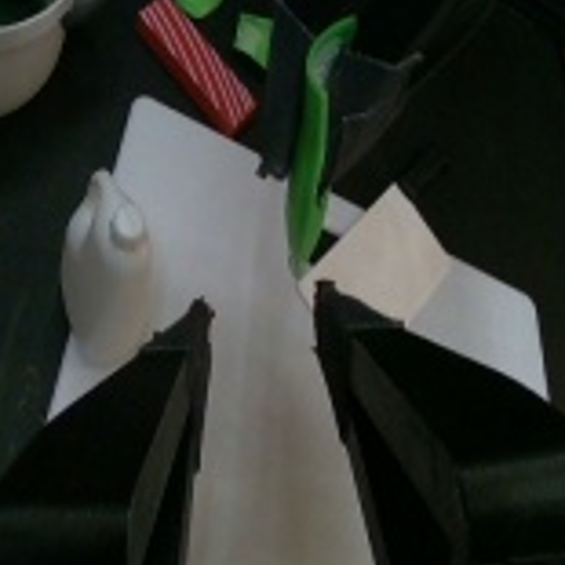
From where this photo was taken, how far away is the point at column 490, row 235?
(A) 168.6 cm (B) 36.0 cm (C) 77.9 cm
B
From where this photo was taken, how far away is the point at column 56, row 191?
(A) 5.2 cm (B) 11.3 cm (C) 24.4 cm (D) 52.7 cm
C
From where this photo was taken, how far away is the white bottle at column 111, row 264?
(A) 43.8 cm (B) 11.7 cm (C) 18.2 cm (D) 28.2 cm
C
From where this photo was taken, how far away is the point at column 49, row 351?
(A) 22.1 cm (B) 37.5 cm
A
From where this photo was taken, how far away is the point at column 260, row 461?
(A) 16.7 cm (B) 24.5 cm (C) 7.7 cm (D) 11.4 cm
B
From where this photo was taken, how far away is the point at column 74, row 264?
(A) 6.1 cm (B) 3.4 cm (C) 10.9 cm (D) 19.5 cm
D
